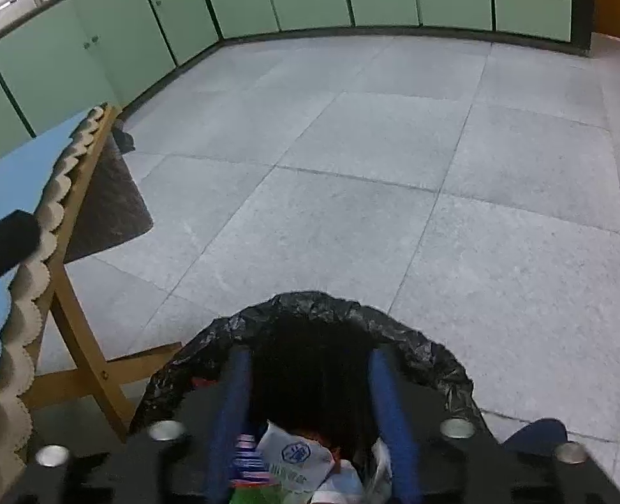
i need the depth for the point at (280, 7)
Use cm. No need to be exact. 188
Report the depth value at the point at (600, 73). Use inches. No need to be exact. 46
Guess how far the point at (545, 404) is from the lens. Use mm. 527
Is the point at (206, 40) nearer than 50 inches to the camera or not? no
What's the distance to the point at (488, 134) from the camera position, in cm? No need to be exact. 102
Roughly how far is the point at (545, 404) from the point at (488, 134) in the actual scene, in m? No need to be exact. 0.79
